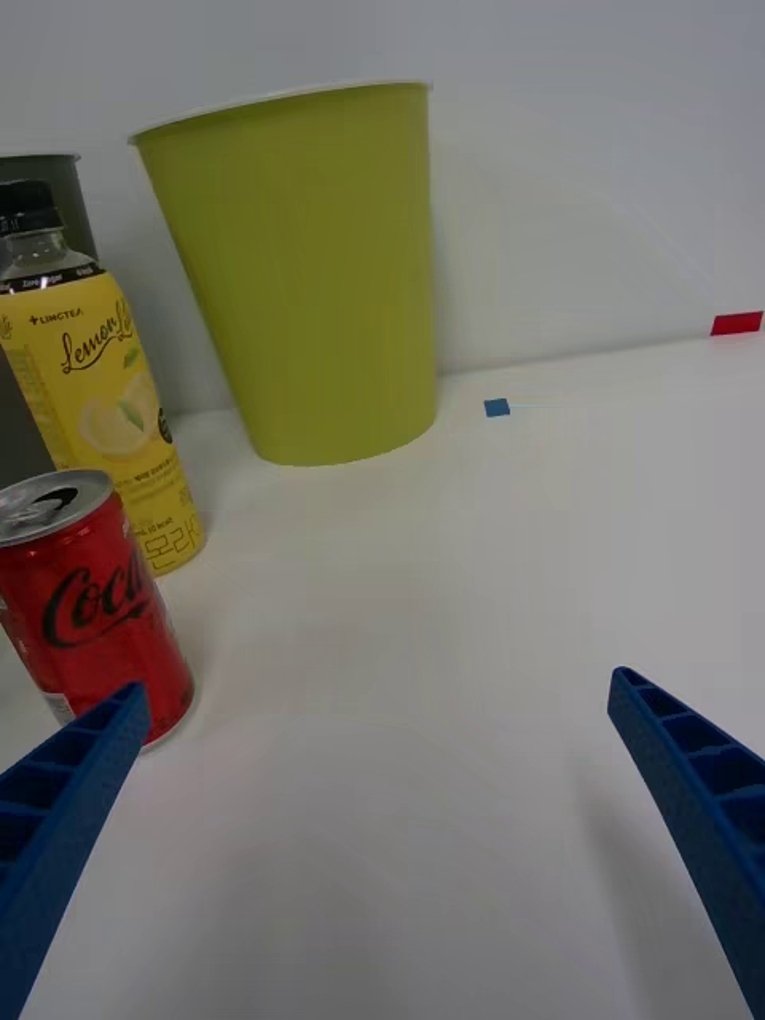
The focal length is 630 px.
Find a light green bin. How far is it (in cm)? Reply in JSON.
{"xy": [309, 252], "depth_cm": 38.7}
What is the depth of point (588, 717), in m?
0.23
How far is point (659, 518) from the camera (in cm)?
33.8
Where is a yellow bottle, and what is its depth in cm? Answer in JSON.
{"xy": [67, 335], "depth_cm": 29.4}
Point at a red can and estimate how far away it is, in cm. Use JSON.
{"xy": [75, 593], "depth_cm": 20.7}
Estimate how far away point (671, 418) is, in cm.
44.5
